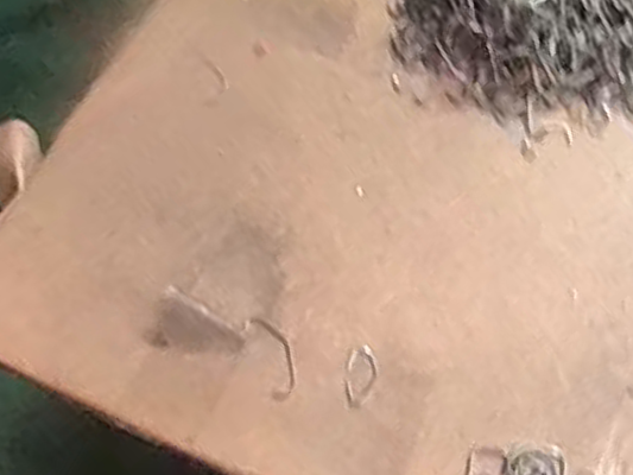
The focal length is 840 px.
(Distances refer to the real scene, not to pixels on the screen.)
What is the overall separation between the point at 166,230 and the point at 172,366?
0.269 feet

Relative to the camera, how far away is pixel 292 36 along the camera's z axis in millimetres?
555

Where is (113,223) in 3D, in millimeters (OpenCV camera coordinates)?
(-115, -7, 516)

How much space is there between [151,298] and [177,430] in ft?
0.253

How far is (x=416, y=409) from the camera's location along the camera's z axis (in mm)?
456

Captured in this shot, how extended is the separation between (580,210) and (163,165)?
25.1cm

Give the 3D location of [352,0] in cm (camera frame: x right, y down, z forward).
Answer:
(2.6, -15.5, 56.4)

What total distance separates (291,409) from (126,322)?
10.6 cm

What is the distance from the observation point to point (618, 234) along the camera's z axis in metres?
0.482

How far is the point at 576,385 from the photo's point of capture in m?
0.451

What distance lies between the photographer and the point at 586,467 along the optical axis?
43.3cm

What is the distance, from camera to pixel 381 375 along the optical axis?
1.527 ft

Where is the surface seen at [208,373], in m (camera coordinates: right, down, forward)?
(-0.057, 0.076, 0.477)

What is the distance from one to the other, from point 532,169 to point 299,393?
19.3 cm

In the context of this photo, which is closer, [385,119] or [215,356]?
[215,356]

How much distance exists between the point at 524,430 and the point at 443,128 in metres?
0.192

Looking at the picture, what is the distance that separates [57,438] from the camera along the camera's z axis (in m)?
1.304

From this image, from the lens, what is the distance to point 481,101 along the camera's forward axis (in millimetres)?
523

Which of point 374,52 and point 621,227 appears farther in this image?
point 374,52

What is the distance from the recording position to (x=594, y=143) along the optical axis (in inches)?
19.98

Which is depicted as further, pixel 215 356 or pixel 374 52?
pixel 374 52
